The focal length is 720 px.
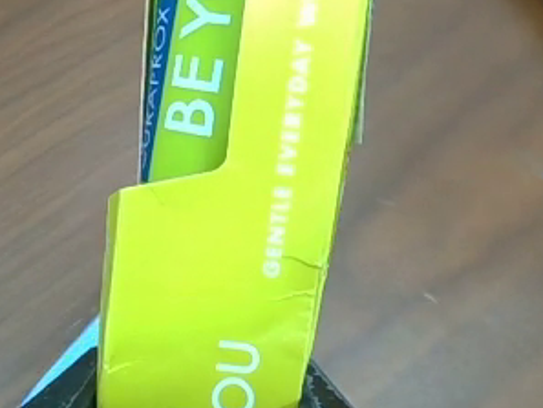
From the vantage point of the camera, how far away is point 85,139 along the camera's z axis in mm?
313

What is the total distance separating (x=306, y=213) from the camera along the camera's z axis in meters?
0.108

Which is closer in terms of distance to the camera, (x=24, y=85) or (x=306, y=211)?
(x=306, y=211)

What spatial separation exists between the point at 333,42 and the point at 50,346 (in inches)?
8.87

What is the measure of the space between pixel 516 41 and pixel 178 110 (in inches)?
11.68

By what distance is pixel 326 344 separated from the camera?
1.022 feet

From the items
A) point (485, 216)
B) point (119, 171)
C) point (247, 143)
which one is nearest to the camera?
point (247, 143)

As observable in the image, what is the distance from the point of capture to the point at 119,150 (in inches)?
12.38

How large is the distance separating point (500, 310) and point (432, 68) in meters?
0.120

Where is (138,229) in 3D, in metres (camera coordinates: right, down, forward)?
(-0.020, 0.004, 0.107)

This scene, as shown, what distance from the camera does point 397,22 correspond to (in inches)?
14.05

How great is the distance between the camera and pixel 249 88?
105 millimetres

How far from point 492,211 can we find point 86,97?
0.195m

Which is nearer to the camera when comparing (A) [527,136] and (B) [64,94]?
(B) [64,94]

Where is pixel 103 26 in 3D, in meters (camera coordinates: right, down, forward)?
(-0.077, -0.081, 0.327)

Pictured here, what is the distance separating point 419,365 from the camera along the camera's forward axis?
12.51 inches

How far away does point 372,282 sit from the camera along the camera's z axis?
1.058ft

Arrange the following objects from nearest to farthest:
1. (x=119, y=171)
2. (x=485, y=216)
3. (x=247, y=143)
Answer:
(x=247, y=143)
(x=119, y=171)
(x=485, y=216)

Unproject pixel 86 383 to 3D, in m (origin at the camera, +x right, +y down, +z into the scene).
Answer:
(-0.030, 0.029, 0.113)

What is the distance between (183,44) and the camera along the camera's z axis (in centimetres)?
11.3

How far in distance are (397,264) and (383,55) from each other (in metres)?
0.102

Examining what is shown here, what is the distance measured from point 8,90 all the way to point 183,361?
23.8 centimetres

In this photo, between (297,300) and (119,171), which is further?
(119,171)
